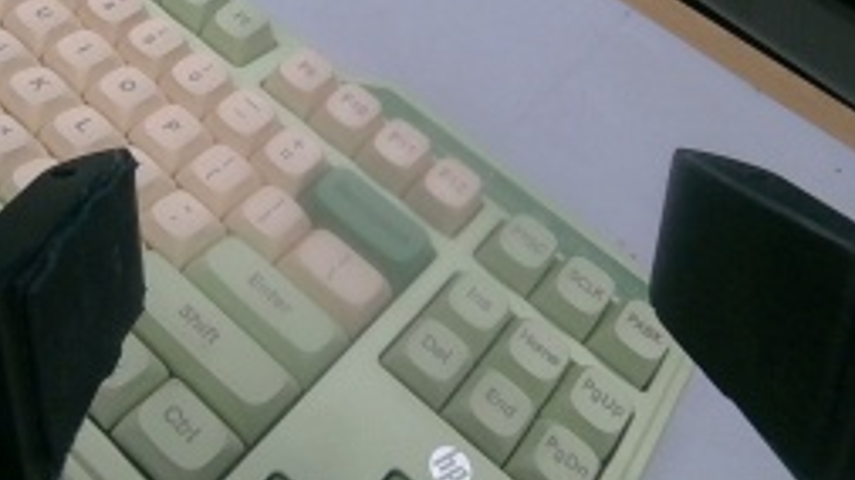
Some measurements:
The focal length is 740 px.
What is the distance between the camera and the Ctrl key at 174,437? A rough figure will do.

About 150 millimeters.

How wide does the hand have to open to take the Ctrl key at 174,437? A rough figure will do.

About 21 millimeters.

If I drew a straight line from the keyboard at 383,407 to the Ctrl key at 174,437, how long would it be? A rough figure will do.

About 50 millimeters.

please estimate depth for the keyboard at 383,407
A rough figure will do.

About 174 millimeters.

